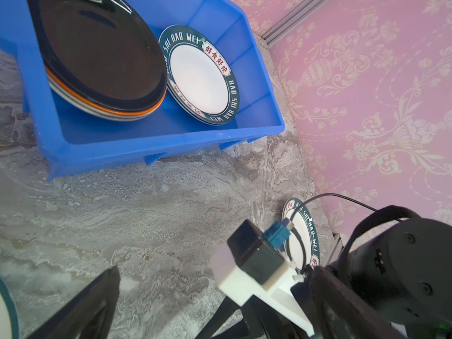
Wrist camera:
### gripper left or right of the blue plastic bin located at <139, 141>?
Right.

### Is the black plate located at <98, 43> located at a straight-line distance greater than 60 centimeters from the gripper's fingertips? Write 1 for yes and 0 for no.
0

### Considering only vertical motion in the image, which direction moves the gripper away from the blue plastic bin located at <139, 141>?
Down.

